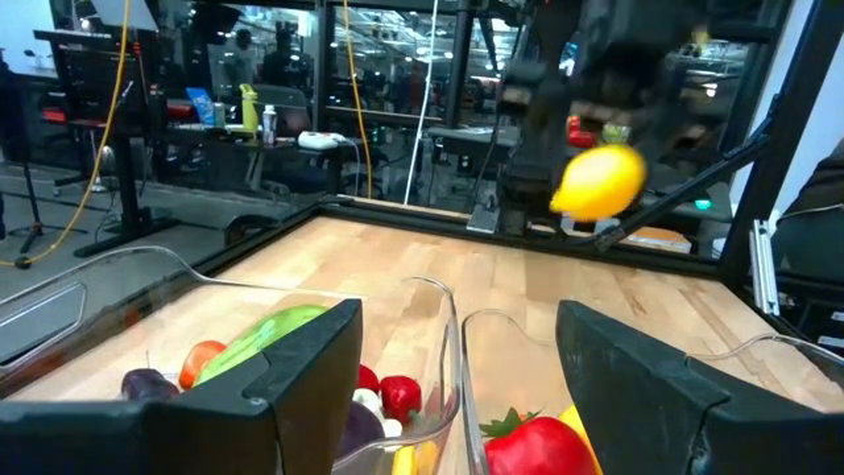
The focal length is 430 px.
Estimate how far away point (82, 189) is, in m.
3.45
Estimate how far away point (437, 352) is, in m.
0.42
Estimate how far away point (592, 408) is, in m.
0.09
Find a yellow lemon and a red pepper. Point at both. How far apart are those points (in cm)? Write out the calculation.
Yellow lemon: at (602, 182), depth ≈ 34.1 cm
Red pepper: at (400, 388), depth ≈ 32.1 cm
Offset across the image ≈ 22.5 cm
Depth offset = 34.1 − 32.1 = 2.0 cm
Total distance = √(offset across the image² + depth offset²) = √(22.5² + 2.0²) = 22.6 cm
